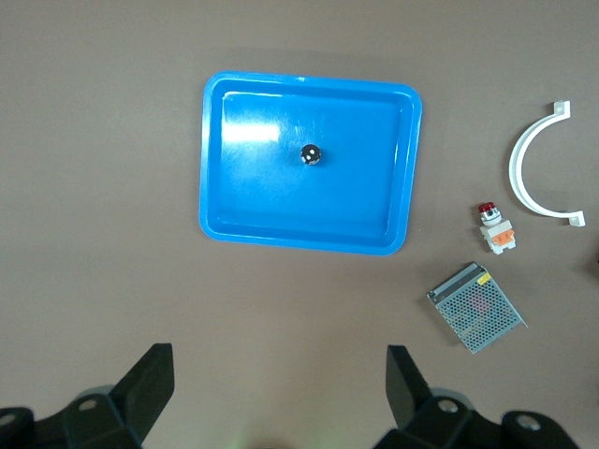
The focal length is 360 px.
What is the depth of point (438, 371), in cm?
64.6
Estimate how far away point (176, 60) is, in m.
0.571
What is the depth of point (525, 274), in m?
0.609
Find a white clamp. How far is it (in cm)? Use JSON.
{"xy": [560, 114], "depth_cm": 54.3}
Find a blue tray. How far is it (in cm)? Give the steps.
Position in the image: (343, 203)
Opposite edges: (201, 153), (413, 171)
Size in pixels = sqrt((413 - 201)**2 + (171 - 153)**2) = 213 px
Actual size ~ 33.0 cm
Distance = focal length * actual size / size in pixels = 360 * 33.0 / 213 = 55.8 cm
